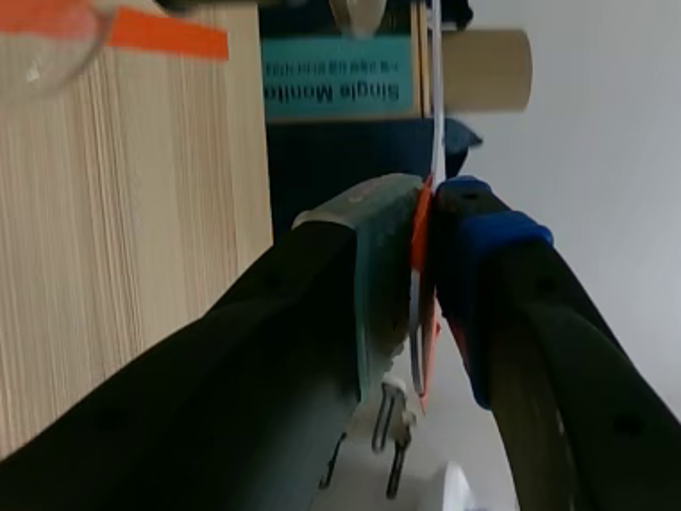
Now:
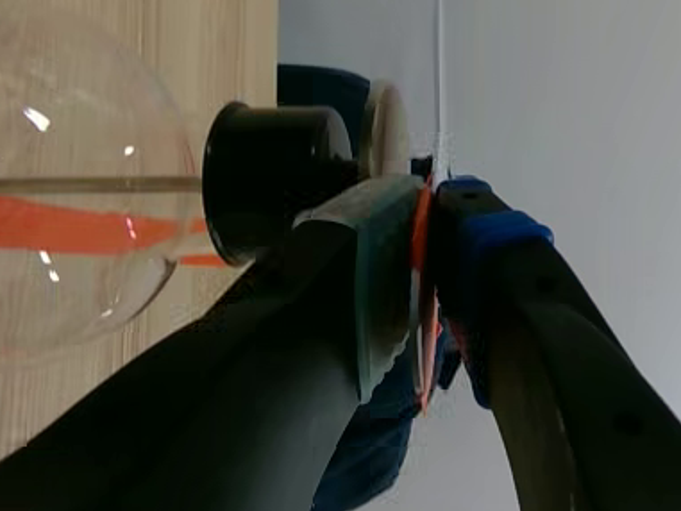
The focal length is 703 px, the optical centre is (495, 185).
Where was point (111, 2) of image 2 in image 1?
out of view
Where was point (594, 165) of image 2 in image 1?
out of view
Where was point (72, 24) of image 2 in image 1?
out of view
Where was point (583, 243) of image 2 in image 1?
[589, 46]
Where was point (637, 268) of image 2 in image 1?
[643, 72]
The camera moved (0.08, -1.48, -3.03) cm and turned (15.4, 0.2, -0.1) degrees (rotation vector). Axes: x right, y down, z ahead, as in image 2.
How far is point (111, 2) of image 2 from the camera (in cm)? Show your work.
Same point in image 1: out of view, so can't triangulate
Depth by eye ≈ 32.6 cm
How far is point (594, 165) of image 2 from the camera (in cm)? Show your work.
Same point in image 1: out of view, so can't triangulate
Depth by eye ≈ 113.0 cm
